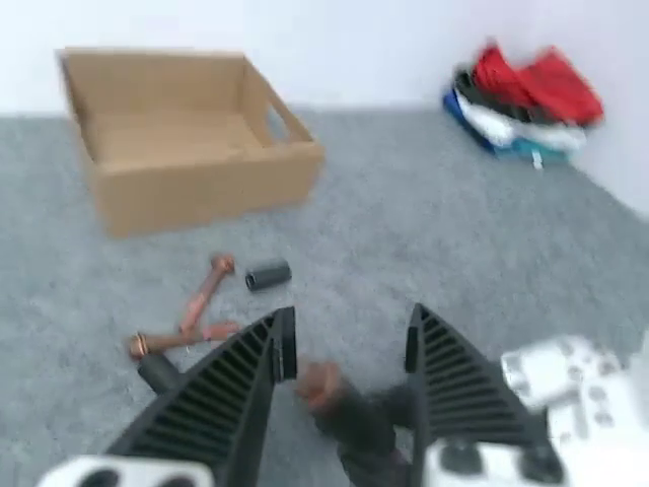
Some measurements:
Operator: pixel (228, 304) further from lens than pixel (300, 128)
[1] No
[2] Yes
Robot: 1
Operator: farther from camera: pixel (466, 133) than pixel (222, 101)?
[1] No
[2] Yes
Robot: 2
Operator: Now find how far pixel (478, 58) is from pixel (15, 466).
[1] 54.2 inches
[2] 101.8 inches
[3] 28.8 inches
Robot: 3
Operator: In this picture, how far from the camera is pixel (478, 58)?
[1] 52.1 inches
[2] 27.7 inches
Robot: 2
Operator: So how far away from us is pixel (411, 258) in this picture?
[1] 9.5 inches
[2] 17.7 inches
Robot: 2
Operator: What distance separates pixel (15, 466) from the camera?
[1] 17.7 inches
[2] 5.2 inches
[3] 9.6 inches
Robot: 3
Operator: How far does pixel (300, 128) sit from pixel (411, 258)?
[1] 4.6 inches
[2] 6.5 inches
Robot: 2
